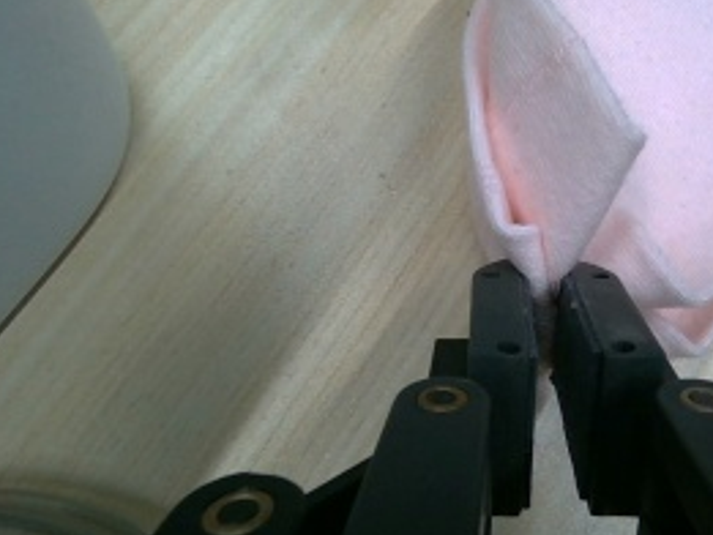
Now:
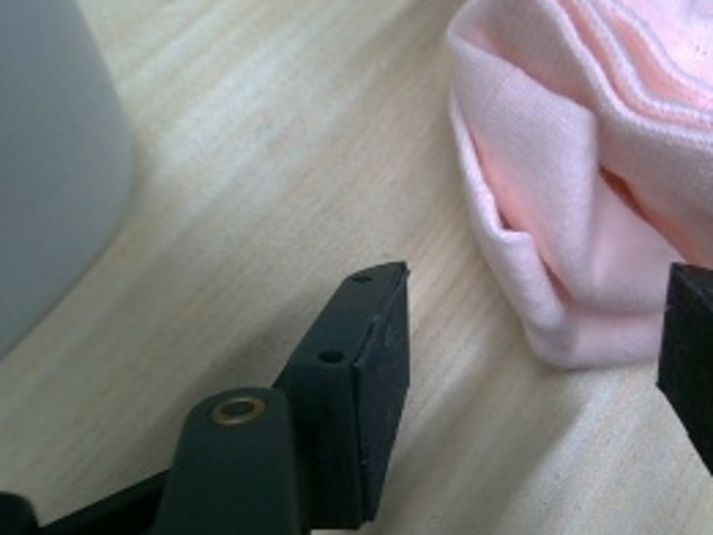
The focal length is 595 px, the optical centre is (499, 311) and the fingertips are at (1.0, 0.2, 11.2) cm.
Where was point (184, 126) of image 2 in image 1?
[180, 69]
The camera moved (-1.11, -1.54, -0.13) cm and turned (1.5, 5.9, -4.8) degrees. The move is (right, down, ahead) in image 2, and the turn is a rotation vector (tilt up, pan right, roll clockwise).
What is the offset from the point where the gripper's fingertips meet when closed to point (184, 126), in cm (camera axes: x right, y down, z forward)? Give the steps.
Same point in image 1: (180, 69)
Lens distortion: small
Without the rotation = (180, 69) rotated by (-1.5, -5.9, 4.8) degrees = (123, 43)
Parallax in y = 43 − 126 = -83 px
Pixels from centre = 43 − 311 = -268 px
Depth = (focal length × move down − pixels from centre × move ahead) ÷ parallax = (595 × (-1.54) − (-268) × (-0.13)) ÷ (-83) = (-916.3 − 34.84) ÷ (-83) = -951.14 ÷ (-83) = 11.5 cm
Right of the camera = (x − centre x) × depth ÷ focal length = (184 − 499) × 11.5 ÷ 595 = -6.1 cm
Down from the camera = (y − centre y) × depth ÷ focal length = (126 − 311) × 11.5 ÷ 595 = -3.6 cm
Offset = (right, down, depth) − fingertips = (-6.1, -3.6, 11.5) − (1.0, 0.2, 11.2) = (-7.1, -3.8, 0.3) cm
Between the fingers? no
